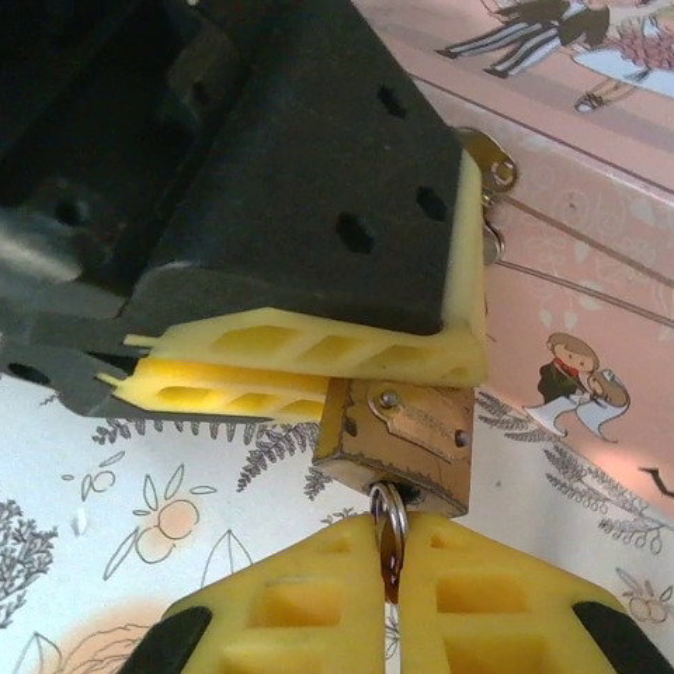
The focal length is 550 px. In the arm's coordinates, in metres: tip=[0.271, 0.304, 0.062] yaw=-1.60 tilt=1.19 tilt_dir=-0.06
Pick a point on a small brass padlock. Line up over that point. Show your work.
Small brass padlock: at (402, 438)
Where the gripper would land: (390, 545)
Error right in the image ≈ 0.002 m
Error up in the image ≈ 0.010 m
Image right, in the arm's axes = (cos(yaw), sin(yaw)) = (cos(-1.60), sin(-1.60)) = (-0.029, -1.000)
Image up, in the arm's axes = (-sin(yaw), cos(yaw)) = (1.000, -0.029)
Move = error right * image right + error up * image up = 0.002 * (-0.029, -1.000) + 0.010 * (1.000, -0.029) = (0.010, -0.002) m
Goal = tip + move = (0.271, 0.304) + (0.010, -0.002) = (0.281, 0.302) m
Distance to move = sqrt(0.010^2 + (-0.002)^2) = 0.010 m
Lined up already (within 0.02 m)? 0.010 < 0.02, so yes
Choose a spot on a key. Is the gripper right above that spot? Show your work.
Key: at (386, 539)
Where the gripper would land: (390, 545)
Error right in the image ≈ -0.001 m
Error up in the image ≈ -0.005 m
Image right, in the arm's axes = (cos(yaw), sin(yaw)) = (cos(-1.60), sin(-1.60)) = (-0.029, -1.000)
Image up, in the arm's axes = (-sin(yaw), cos(yaw)) = (1.000, -0.029)
Move = error right * image right + error up * image up = -0.001 * (-0.029, -1.000) + (-0.005) * (1.000, -0.029) = (-0.005, 0.001) m
Goal = tip + move = (0.271, 0.304) + (-0.005, 0.001) = (0.266, 0.305) m
Distance to move = sqrt((-0.005)^2 + 0.001^2) = 0.005 m
Lined up (within 0.02 m)? 0.005 < 0.02, so yes
